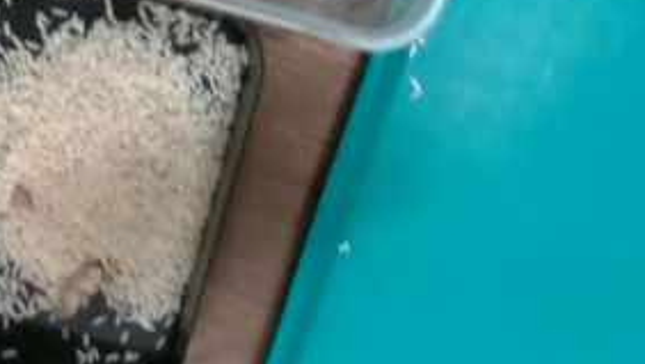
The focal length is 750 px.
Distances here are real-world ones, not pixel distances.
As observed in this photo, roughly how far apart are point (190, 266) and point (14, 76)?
0.108 m

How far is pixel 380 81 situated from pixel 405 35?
98 mm

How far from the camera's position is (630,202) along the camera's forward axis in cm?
33.0

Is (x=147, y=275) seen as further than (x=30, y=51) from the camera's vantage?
Yes

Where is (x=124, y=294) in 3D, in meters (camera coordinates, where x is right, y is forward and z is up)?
(-0.085, 0.331, -0.048)

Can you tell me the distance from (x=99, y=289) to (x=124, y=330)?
0.071 feet

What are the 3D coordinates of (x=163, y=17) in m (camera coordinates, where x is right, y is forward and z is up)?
(-0.066, 0.307, 0.068)

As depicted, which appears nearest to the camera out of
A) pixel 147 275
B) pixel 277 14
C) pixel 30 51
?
pixel 277 14

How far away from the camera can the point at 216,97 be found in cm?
31.4

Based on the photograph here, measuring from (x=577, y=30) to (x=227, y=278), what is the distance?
187 mm

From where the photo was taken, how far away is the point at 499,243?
0.332 metres

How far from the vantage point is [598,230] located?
33.2 centimetres

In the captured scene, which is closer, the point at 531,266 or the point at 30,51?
the point at 30,51

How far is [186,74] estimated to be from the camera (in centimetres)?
31.1

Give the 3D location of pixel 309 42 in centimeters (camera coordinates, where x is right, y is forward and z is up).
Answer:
(-0.5, 31.3, 6.0)

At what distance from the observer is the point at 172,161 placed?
0.319m

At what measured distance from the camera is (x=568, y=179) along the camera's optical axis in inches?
12.87

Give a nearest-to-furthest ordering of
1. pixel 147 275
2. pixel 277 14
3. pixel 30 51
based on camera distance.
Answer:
pixel 277 14 < pixel 30 51 < pixel 147 275

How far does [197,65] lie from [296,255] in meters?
0.093

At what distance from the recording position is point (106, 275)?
32.9 centimetres

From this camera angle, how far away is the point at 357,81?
317mm

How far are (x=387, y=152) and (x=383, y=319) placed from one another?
0.249 ft
